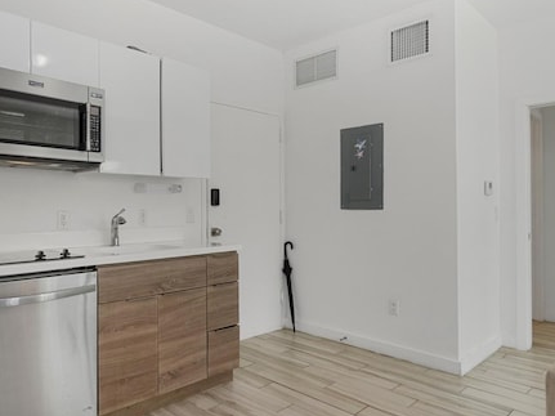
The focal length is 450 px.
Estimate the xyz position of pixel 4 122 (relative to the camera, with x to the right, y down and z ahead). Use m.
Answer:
(-1.38, -0.43, 2.12)

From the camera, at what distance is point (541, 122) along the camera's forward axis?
16.1 ft

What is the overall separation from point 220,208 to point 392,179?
55.5 inches

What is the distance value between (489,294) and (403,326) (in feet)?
2.76

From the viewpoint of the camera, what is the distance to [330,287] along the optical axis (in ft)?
13.4

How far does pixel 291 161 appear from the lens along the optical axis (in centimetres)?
435

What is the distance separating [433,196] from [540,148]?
210cm

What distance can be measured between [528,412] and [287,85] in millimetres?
3203

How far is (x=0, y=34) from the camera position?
2.14 meters

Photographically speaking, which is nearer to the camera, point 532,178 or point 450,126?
point 450,126

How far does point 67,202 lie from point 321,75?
8.31ft

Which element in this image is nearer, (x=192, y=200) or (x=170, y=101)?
(x=170, y=101)

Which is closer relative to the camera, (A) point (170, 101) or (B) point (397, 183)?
(A) point (170, 101)

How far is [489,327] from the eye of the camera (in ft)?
12.7

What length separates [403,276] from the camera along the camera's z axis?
143 inches

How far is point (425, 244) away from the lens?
351 centimetres

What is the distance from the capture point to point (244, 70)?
13.2 feet

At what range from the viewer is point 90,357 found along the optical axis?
2180 mm

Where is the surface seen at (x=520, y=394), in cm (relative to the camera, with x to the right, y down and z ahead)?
(154, 120, 301)

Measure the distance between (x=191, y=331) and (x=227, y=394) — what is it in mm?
494

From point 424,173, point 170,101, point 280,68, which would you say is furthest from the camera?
point 280,68

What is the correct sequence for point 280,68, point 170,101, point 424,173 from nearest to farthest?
point 170,101
point 424,173
point 280,68

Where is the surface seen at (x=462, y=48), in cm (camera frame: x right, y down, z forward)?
(133, -116, 347)
